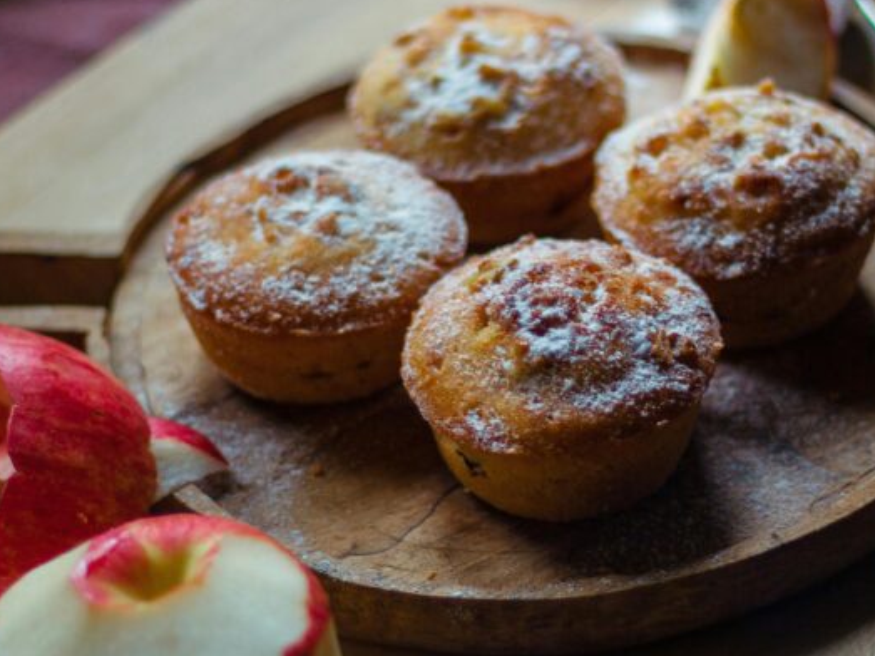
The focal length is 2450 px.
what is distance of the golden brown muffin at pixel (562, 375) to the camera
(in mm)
529
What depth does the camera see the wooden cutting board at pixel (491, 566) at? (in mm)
536
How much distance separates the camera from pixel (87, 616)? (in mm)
463
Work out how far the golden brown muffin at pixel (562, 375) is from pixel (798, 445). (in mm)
64
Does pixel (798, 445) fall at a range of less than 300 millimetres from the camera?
No.
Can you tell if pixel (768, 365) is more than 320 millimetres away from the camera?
Yes.
